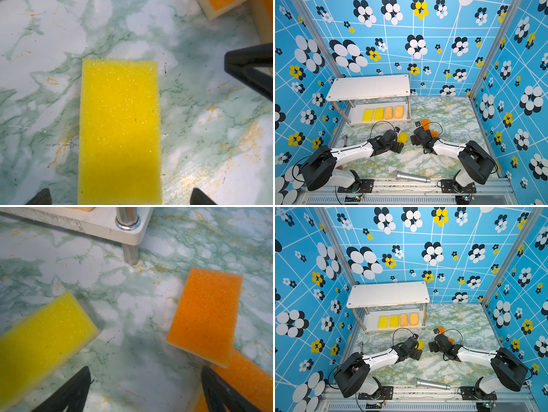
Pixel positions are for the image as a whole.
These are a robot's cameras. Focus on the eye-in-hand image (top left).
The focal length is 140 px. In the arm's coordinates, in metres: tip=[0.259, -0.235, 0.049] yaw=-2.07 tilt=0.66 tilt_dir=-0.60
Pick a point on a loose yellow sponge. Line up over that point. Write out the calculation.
Loose yellow sponge: pixel (119, 131)
Going straight down, the gripper lands at: (117, 187)
Offset right in the picture ≈ 0.003 m
Offset up in the picture ≈ 0.041 m
Picture right, in the arm's axes = (cos(yaw), sin(yaw)) = (cos(-2.07), sin(-2.07)) = (-0.479, -0.878)
Picture up, in the arm's axes = (-sin(yaw), cos(yaw)) = (0.878, -0.479)
Move = offset right × picture right + offset up × picture up = 0.003 × (-0.479, -0.878) + 0.041 × (0.878, -0.479) = (0.035, -0.022) m
New position = tip + move = (0.259, -0.235) + (0.035, -0.022) = (0.294, -0.257) m
Distance to move = √(0.035² + (-0.022)²) = 0.041 m
Already lined up (within 0.02 m)? 0.041 ≥ 0.02, so no
